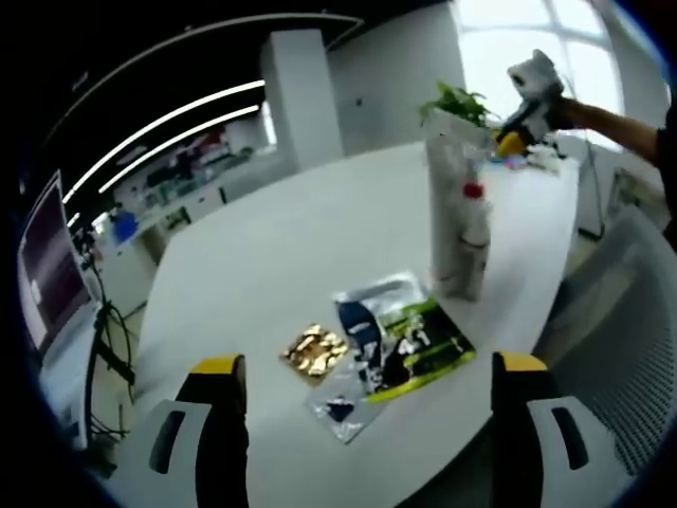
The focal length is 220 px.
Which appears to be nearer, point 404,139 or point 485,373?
point 485,373

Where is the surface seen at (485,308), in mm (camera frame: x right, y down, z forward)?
(150, 58, 238)

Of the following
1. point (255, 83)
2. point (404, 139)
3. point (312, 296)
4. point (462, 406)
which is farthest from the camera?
point (255, 83)

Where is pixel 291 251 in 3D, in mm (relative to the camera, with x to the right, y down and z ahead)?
(-136, -18, 428)

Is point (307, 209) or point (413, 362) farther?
point (307, 209)

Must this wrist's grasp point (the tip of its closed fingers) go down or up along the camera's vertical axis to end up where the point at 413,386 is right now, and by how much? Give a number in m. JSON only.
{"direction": "down", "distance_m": 0.067}

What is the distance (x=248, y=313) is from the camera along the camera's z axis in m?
0.30

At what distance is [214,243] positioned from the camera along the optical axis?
0.55m

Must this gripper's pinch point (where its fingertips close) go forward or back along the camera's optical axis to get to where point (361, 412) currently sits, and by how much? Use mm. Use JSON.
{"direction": "forward", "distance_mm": 46}

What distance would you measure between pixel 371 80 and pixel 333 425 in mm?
3235

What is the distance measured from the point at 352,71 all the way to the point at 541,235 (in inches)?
129.12

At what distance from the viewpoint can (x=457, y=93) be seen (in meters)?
0.77

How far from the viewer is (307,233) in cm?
48.0

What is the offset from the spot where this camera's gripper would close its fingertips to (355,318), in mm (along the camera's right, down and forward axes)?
(-3, 18, 138)

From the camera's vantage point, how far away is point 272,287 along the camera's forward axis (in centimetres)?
34.4

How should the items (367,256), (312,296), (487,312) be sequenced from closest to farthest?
(487,312) < (312,296) < (367,256)

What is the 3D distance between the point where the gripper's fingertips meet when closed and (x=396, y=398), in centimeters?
9.9

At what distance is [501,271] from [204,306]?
493 mm

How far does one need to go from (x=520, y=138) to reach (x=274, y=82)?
9.336 ft

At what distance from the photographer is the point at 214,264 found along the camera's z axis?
45.1cm

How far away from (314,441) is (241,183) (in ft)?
9.67

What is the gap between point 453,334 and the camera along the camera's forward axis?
21.7 centimetres

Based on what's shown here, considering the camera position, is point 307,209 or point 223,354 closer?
point 223,354

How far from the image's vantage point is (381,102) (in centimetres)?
236.3

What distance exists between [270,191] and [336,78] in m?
2.89

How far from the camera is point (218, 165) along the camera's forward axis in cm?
278.0

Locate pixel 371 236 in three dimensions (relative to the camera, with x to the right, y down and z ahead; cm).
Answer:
(2.1, -4.5, 42.0)
